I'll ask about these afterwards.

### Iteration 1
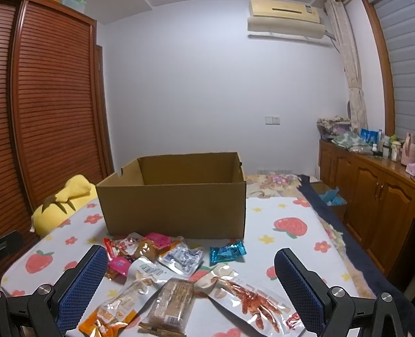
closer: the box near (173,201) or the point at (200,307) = The point at (200,307)

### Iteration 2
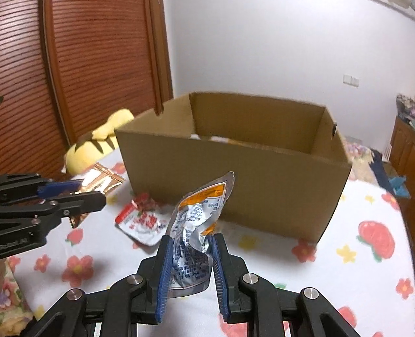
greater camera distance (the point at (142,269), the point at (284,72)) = The point at (284,72)
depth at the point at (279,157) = 7.4 inches
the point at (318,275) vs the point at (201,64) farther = The point at (201,64)
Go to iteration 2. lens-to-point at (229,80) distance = 79.0 inches
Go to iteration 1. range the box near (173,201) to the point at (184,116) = 77.2 inches
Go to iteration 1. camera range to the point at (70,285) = 2.3 inches
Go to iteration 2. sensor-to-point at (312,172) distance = 7.0 inches
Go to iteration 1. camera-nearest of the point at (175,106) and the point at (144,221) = The point at (144,221)
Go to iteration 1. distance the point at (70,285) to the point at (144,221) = 13.4 inches
